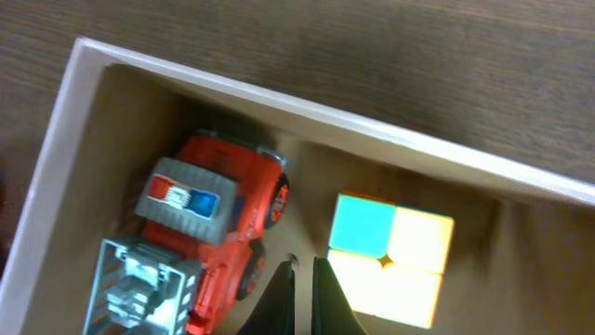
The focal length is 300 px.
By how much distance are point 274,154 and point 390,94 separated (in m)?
0.082

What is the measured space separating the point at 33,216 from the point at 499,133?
22.9 centimetres

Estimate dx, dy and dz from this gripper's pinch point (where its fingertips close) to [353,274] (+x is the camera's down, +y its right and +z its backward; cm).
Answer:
(1.5, 2.7, -4.4)

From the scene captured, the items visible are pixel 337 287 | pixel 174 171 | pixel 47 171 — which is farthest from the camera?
pixel 174 171

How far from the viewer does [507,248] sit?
168 mm

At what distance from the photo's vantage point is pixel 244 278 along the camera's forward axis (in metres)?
0.164

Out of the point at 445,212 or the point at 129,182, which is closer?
the point at 129,182

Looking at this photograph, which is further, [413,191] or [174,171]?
[413,191]

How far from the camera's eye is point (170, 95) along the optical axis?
149 mm

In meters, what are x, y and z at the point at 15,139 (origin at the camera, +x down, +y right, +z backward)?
(-0.021, -0.211, -0.225)

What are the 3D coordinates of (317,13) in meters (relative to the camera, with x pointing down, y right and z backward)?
(-0.099, 0.015, -0.194)

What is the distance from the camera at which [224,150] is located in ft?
0.498

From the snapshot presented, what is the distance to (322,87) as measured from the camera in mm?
192

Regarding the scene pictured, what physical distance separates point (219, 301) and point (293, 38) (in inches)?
6.36

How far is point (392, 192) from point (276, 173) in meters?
0.074

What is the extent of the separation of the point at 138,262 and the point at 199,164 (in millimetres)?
51

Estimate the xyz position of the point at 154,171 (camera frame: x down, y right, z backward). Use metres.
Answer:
(0.002, -0.061, -0.132)

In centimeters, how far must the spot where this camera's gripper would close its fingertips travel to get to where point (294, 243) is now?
9.6

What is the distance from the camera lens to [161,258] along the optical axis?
0.394 feet

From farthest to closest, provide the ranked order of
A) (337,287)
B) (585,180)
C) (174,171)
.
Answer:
1. (585,180)
2. (174,171)
3. (337,287)

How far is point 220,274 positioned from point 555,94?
0.691 ft

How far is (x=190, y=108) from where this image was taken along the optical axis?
6.62 inches

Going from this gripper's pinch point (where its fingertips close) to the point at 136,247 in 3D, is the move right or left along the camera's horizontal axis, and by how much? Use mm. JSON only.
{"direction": "left", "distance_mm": 64}

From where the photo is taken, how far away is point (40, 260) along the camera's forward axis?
113mm

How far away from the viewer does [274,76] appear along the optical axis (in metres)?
0.197

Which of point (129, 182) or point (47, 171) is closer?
point (47, 171)

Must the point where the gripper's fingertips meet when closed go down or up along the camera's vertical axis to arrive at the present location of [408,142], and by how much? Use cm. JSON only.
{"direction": "up", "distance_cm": 4.2}
